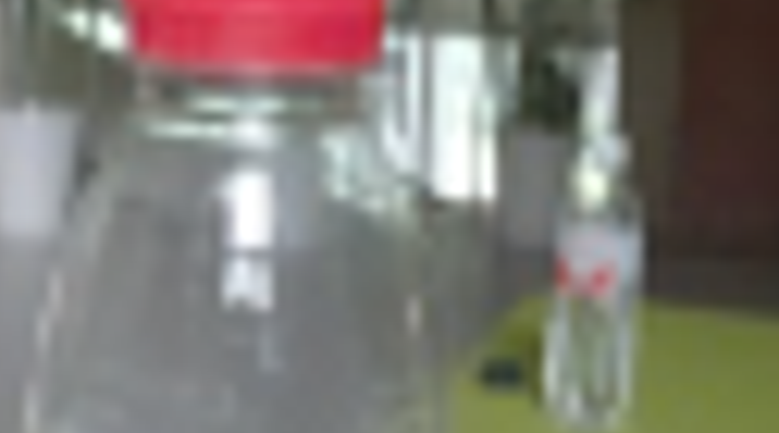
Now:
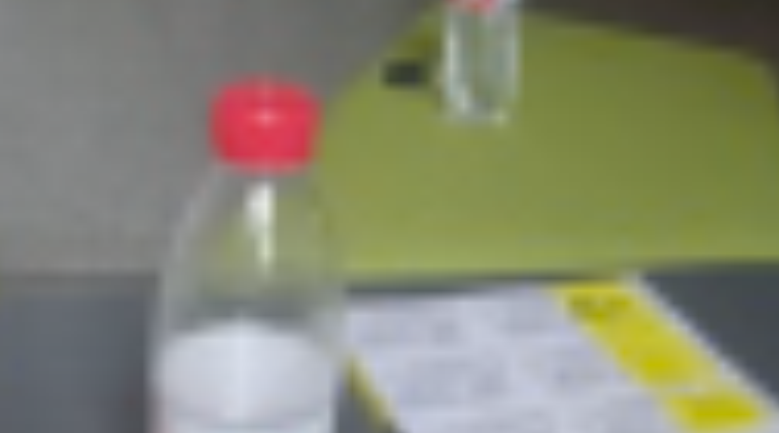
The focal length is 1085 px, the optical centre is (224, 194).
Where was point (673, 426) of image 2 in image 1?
out of view
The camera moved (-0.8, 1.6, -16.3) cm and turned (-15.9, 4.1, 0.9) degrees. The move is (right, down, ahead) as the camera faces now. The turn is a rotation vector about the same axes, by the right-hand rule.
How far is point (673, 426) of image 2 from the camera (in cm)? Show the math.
Same point in image 1: out of view, so can't triangulate
Estimated depth ≈ 55.3 cm
